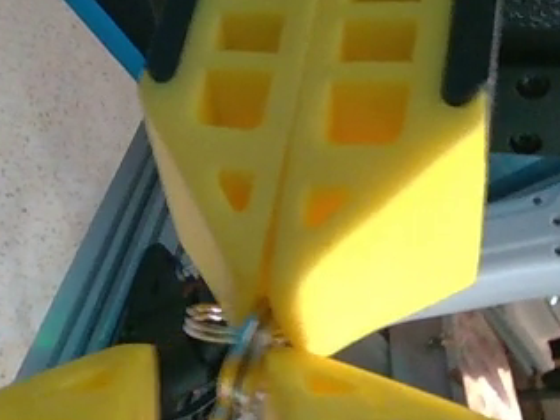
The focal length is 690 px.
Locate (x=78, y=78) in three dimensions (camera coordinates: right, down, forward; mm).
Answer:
(-178, -116, 589)

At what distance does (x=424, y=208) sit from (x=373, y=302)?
0.015 metres

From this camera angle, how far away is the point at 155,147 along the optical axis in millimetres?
100

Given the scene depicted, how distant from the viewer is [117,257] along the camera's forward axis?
542 millimetres

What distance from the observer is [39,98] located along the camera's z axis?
53.5 centimetres

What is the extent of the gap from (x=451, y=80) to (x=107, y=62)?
23.16 inches

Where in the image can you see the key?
(240, 385)

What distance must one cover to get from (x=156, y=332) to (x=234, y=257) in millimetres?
429

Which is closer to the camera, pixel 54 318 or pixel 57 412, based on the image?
pixel 57 412

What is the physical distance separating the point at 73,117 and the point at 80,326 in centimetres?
18.1

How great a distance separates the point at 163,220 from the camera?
61.7 cm

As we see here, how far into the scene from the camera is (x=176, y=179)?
9.5 centimetres

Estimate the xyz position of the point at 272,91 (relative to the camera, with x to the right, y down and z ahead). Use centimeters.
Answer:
(-0.1, -1.7, 9.7)

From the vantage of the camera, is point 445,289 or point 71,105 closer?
point 445,289

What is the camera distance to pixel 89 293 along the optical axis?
501 millimetres

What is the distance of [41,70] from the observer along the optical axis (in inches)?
21.67

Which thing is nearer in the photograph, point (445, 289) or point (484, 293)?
point (445, 289)

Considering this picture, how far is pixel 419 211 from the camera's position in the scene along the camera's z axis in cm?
9.1
